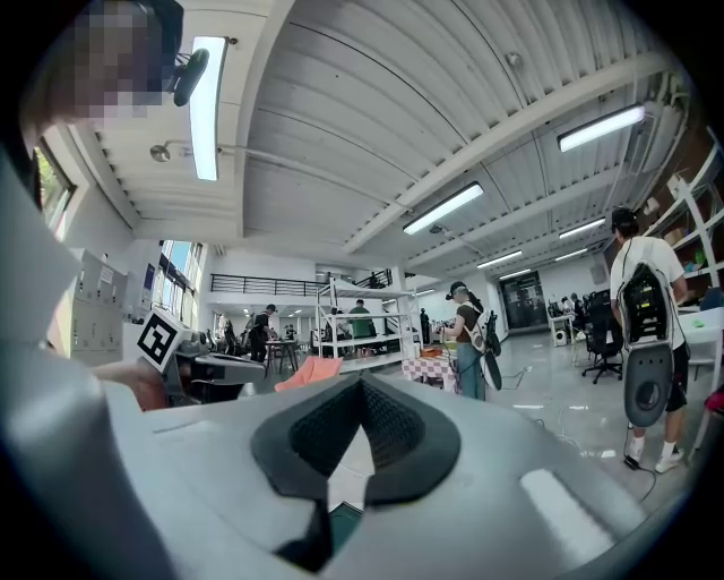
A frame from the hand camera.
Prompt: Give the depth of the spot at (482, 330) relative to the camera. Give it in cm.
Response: 141.8cm

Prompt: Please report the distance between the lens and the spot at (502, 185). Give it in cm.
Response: 178.2cm

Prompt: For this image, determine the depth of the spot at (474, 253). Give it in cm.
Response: 403.1cm

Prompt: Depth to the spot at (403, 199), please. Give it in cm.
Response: 207.6cm

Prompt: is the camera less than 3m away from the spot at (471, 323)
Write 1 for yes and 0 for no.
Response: 1

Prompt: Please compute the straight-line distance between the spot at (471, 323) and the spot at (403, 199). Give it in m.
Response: 1.720m

